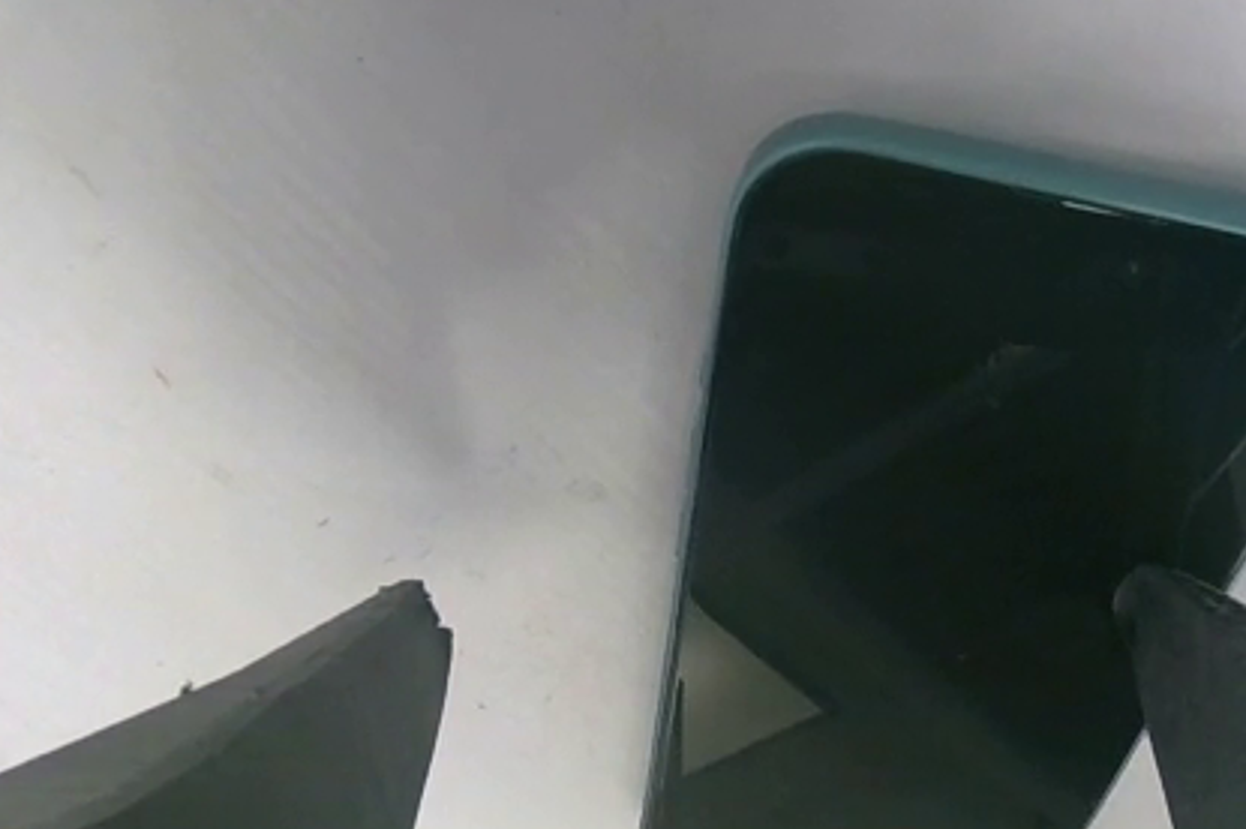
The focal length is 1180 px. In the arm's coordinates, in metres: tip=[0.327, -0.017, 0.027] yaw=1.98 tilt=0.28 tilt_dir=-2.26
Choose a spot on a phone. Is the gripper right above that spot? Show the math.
Phone: pixel (1013, 379)
Where the gripper would land: (796, 558)
Gap right in the picture ≈ 0.025 m
Gap up in the picture ≈ 0.030 m
Picture right, in the arm's axes = (cos(yaw), sin(yaw)) = (cos(1.98), sin(1.98)) = (-0.398, 0.917)
Picture up, in the arm's axes = (-sin(yaw), cos(yaw)) = (-0.917, -0.398)
Move = gap right × picture right + gap up × picture up = 0.025 × (-0.398, 0.917) + 0.030 × (-0.917, -0.398) = (-0.037, 0.011) m
Target = tip + move = (0.327, -0.017) + (-0.037, 0.011) = (0.290, -0.006) m
Length of the move = √((-0.037)² + 0.011²) = 0.039 m
Lined up (within 0.02 m)? 0.039 ≥ 0.02, so no
